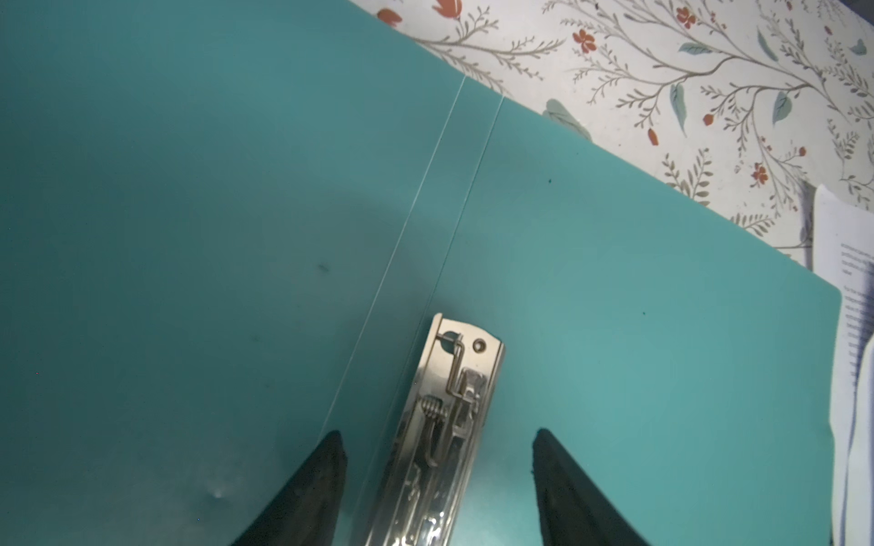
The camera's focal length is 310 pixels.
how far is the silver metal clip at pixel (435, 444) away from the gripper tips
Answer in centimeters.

1.6 centimeters.

